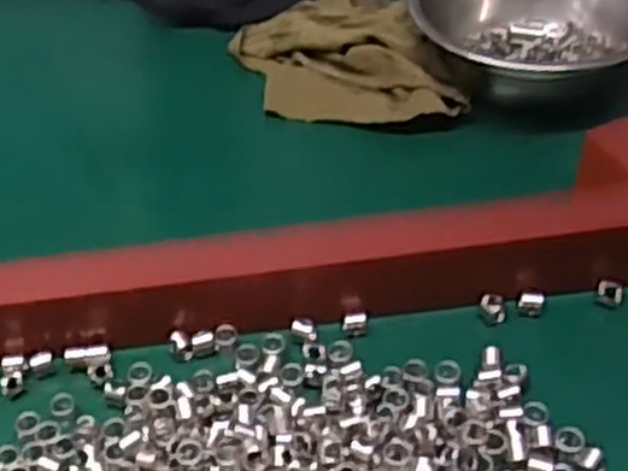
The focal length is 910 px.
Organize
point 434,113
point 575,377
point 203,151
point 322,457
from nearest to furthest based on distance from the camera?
point 322,457 < point 575,377 < point 434,113 < point 203,151

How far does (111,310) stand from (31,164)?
216mm

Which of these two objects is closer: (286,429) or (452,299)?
(286,429)

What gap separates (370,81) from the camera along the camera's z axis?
49.0 cm

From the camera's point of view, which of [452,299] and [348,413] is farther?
[452,299]

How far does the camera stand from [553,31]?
1.703 ft

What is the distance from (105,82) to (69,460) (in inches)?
12.58

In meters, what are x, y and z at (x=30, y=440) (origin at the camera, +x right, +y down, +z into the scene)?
(-0.108, 0.078, 0.340)

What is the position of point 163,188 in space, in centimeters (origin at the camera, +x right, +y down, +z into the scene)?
(-9.5, -3.0, 57.1)

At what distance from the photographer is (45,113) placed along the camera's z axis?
581 mm

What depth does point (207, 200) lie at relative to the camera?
1.856 ft

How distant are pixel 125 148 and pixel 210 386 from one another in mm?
263

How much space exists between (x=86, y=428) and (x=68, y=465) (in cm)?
1.5

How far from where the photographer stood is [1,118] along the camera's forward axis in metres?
0.576

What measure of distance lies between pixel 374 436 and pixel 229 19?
1.030 ft

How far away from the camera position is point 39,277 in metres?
0.376

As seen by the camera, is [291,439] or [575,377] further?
[575,377]

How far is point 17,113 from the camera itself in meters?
0.579

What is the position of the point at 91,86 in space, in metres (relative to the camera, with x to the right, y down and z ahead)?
(-0.146, -0.098, 0.590)

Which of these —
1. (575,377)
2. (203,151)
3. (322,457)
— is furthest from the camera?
(203,151)

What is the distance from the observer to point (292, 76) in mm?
507

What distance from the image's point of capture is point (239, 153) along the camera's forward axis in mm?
568
